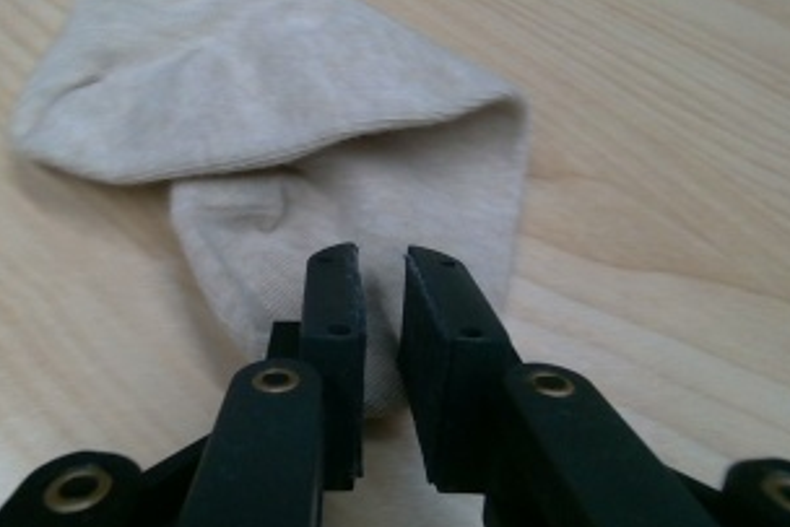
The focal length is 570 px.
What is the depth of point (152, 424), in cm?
10.2
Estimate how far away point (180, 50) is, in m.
0.128
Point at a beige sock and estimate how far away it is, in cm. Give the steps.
Position in the image: (227, 81)
Opposite edges: (59, 39), (505, 290)
Size in pixels = √((505 − 59)² + (290 − 39)²) = 512 px
True size ≈ 11.4 cm
Distance = focal length × true size / size in pixels = 570 × 11.4 / 512 = 12.7 cm
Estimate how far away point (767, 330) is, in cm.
12.7
